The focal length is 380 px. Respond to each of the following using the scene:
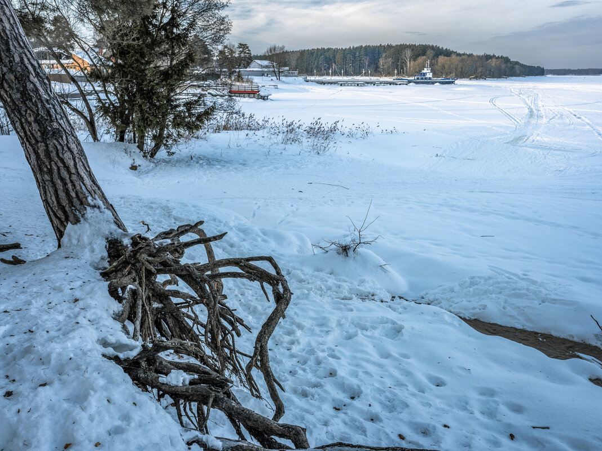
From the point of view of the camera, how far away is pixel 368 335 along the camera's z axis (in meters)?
3.83

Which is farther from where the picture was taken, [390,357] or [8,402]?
[390,357]

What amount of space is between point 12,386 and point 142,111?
10.4m

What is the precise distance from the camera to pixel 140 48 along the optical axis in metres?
10.0

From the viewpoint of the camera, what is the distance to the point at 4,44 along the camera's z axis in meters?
2.51

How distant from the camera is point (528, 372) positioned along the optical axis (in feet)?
10.7

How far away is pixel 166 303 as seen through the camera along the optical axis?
236 centimetres

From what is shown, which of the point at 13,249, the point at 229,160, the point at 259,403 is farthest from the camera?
the point at 229,160

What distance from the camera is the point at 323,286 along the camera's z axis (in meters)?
4.90

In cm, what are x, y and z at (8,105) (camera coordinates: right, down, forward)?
(-189, -78, 253)

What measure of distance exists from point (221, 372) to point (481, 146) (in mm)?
15637

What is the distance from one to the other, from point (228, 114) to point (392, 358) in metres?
16.7

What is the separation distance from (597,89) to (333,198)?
52706 millimetres

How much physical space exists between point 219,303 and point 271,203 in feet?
19.8

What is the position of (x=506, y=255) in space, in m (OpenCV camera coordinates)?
(3.15, 0.46, 5.77)

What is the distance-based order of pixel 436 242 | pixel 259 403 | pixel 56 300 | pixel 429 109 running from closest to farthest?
pixel 56 300
pixel 259 403
pixel 436 242
pixel 429 109

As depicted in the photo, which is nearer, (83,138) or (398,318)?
(398,318)

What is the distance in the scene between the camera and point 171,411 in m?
1.95

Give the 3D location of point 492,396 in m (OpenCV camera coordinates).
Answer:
(1.46, 1.30, 2.88)

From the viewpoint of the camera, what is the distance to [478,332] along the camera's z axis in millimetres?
3920

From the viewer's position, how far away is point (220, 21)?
36.0ft

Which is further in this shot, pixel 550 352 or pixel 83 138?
pixel 83 138

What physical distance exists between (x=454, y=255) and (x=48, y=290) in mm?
5177
